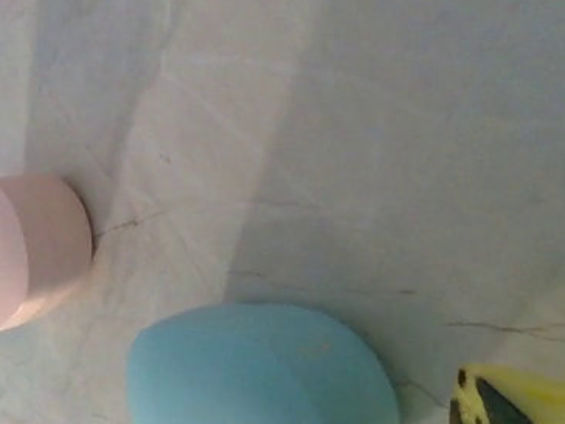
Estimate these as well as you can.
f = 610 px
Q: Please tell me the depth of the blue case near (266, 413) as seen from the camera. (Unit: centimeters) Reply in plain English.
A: The camera is 10.4 centimetres from the blue case near (266, 413).
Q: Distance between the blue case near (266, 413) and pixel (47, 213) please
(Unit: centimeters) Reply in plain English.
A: About 9.4 centimetres.
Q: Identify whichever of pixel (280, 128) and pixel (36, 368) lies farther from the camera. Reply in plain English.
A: Pixel (36, 368) is the more distant one.
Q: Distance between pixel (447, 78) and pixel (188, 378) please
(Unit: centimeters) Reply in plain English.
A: I'd say 7.1 centimetres.
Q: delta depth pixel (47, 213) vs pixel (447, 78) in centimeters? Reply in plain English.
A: It's 6.3 centimetres farther away.
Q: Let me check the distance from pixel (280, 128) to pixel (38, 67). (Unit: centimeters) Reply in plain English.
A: About 9.9 centimetres.
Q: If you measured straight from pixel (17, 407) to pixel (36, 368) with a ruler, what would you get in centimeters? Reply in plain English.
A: Close to 3.1 centimetres.
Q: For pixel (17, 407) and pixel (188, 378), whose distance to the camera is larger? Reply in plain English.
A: Pixel (17, 407) is the more distant one.
